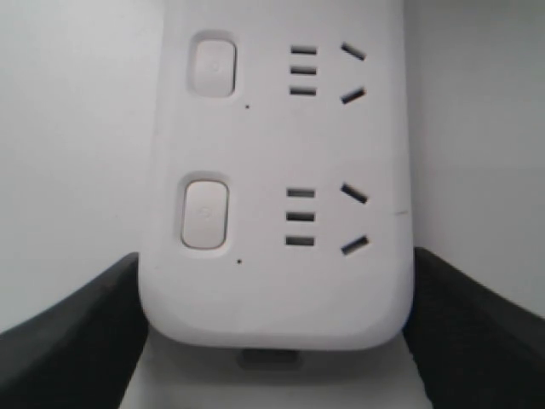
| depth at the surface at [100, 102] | 14.1 centimeters |
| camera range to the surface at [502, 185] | 14.6 centimeters |
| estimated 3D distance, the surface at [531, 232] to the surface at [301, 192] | 8.9 centimeters |
